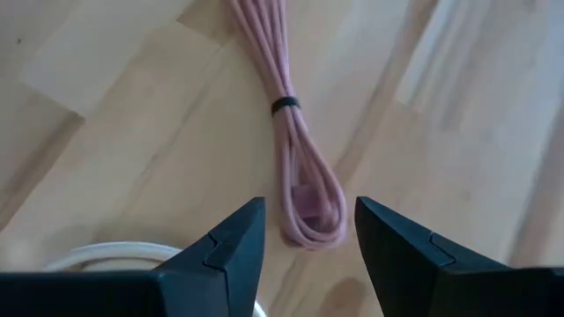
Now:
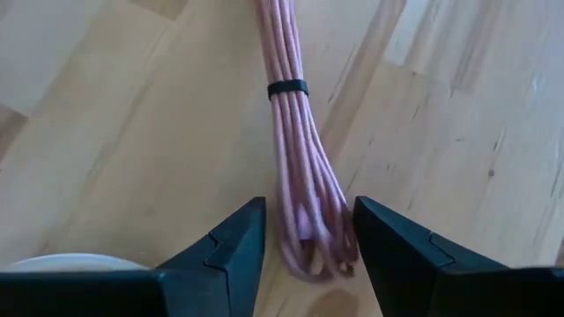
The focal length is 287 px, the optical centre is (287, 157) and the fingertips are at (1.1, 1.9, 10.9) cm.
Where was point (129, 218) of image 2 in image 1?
[176, 213]
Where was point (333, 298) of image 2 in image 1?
[346, 287]
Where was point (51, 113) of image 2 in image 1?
[107, 117]
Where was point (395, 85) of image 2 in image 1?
[401, 122]
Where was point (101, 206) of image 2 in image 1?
[151, 202]
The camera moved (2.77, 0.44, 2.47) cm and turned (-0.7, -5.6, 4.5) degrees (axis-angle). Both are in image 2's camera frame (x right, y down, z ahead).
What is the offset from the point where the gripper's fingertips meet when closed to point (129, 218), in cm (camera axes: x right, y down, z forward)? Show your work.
Match in image 1: (176, 213)
Lens distortion: small
With the camera's turn undone = (176, 213) rotated by (0.7, 5.6, -4.5) degrees = (212, 215)
Disparity in x = 212 - 129 = 83 px
Pixels from centre = 212 - 287 = -75 px
Depth = (focal length * move right - pixels from centre * move ahead) / disparity = (287 * 2.77 - (-75) * 2.47) / 83 = (794.99 - (-185.25)) / 83 = 980.24 / 83 = 11.8 cm
Right of the camera = (x - centre x) * depth / focal length = (129 - 287) * 11.8 / 287 = -6.5 cm
Down from the camera = (y - centre y) * depth / focal length = (218 - 157) * 11.8 / 287 = 2.5 cm
From the fingertips = (right, down, depth) - fingertips = (-6.5, 2.5, 11.8) - (1.1, 1.9, 10.9) = (-7.6, 0.6, 0.9) cm
Would the fingertips close on that exact spot? no
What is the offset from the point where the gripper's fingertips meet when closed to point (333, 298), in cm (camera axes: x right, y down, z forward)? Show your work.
Match in image 1: (346, 287)
Lens distortion: small
With the camera's turn undone = (346, 287) rotated by (0.7, 5.6, -4.5) degrees = (386, 280)
Disparity in x = 386 - 333 = 53 px
Pixels from centre = 386 - 287 = 99 px
Depth = (focal length * move right - pixels from centre * move ahead) / disparity = (287 * 2.77 - 99 * 2.47) / 53 = (794.99 - 244.53) / 53 = 550.46 / 53 = 10.4 cm
Right of the camera = (x - centre x) * depth / focal length = (333 - 287) * 10.4 / 287 = 1.7 cm
Down from the camera = (y - centre y) * depth / focal length = (298 - 157) * 10.4 / 287 = 5.1 cm
From the fingertips = (right, down, depth) - fingertips = (1.7, 5.1, 10.4) - (1.1, 1.9, 10.9) = (0.6, 3.2, -0.5) cm
Would the fingertips close on that exact spot? no
